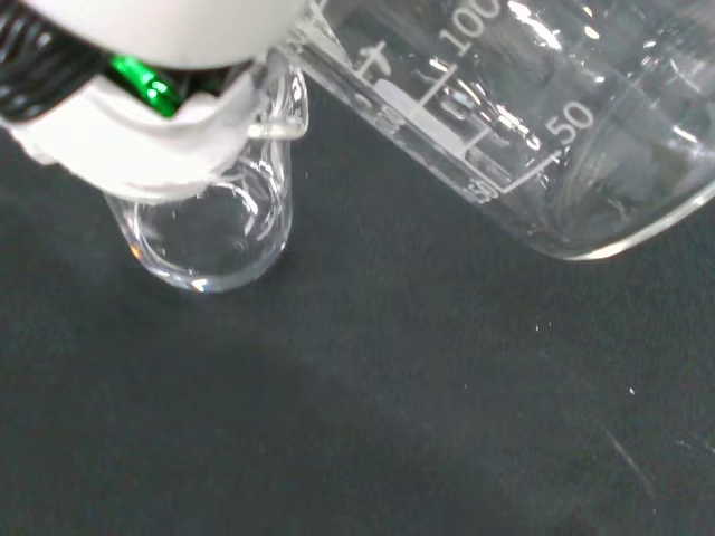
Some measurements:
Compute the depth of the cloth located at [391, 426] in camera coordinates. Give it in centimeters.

24.5

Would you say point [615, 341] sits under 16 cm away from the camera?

Nope

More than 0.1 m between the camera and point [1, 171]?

Yep

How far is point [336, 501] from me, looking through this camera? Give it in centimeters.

23.2

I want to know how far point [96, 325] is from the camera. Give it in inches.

9.8

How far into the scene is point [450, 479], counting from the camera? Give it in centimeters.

23.9

